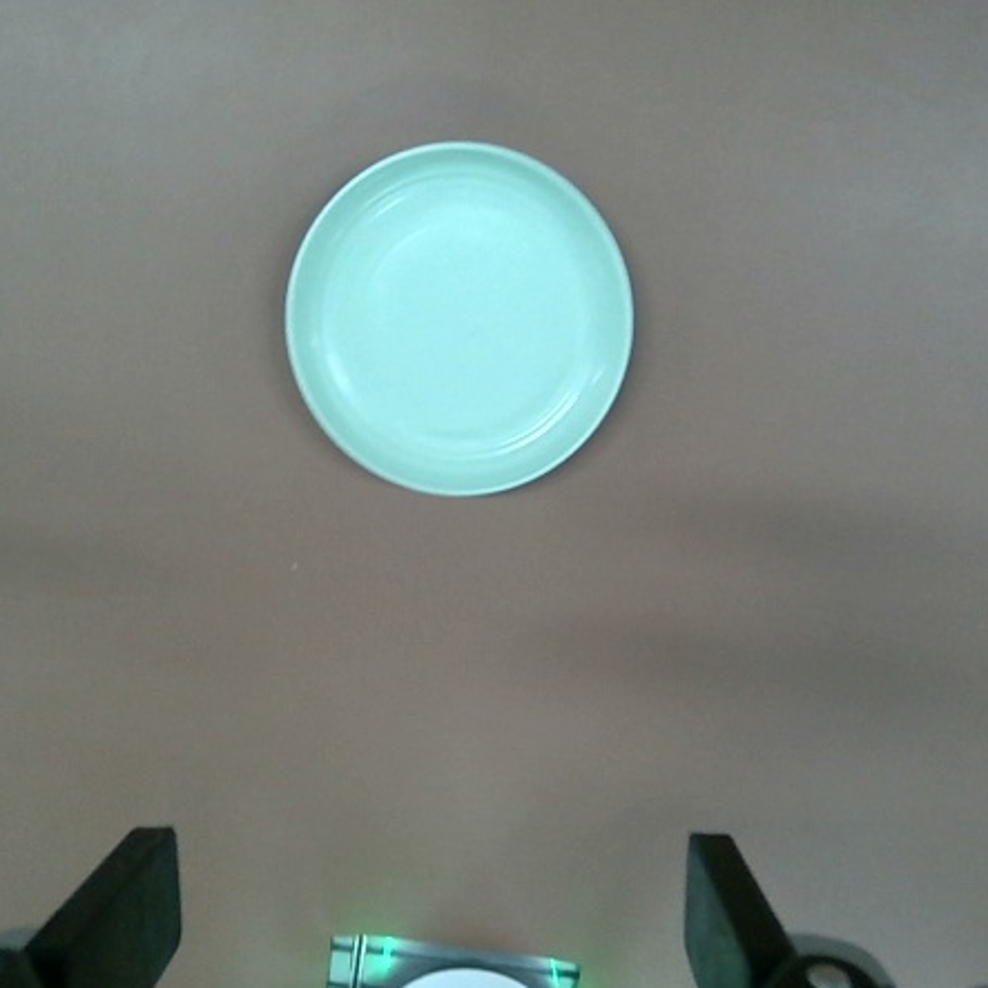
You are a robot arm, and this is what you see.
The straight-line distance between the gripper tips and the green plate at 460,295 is 40 centimetres.
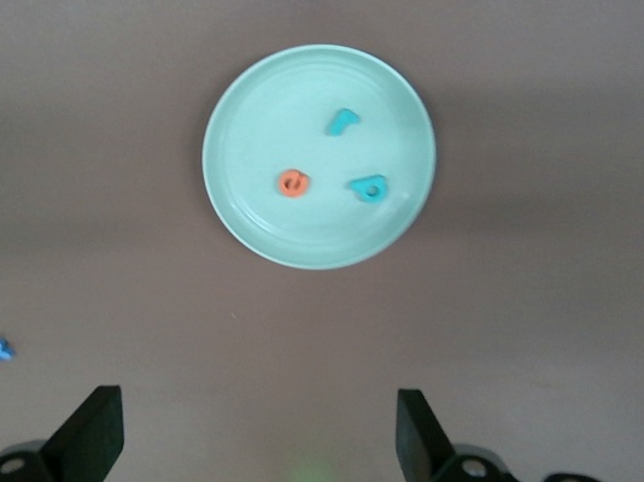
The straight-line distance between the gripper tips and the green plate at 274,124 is 29 centimetres.
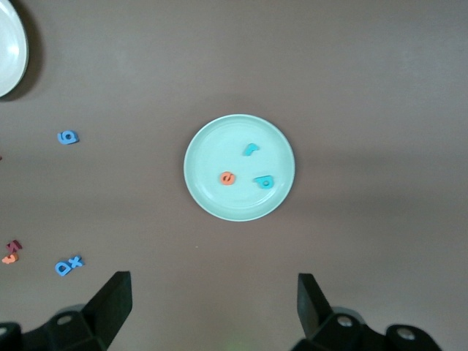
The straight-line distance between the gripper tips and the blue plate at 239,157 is 38 centimetres.
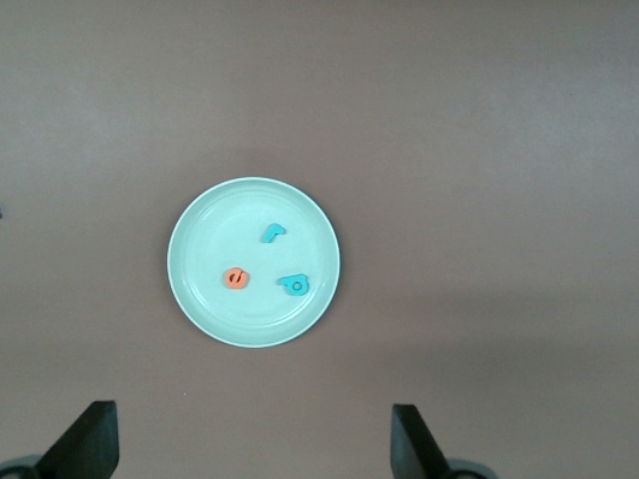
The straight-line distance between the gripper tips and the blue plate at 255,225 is 40 centimetres.
